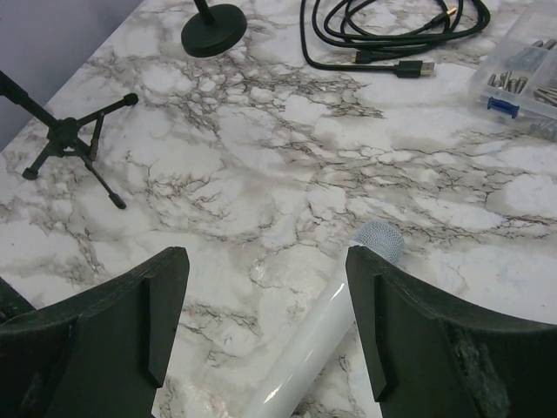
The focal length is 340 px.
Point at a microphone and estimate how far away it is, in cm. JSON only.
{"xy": [325, 324], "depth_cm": 27.0}
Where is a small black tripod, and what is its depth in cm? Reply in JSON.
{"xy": [63, 137], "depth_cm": 42.2}
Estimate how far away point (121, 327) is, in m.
0.09
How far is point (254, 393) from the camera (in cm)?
29.1
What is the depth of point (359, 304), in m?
0.14
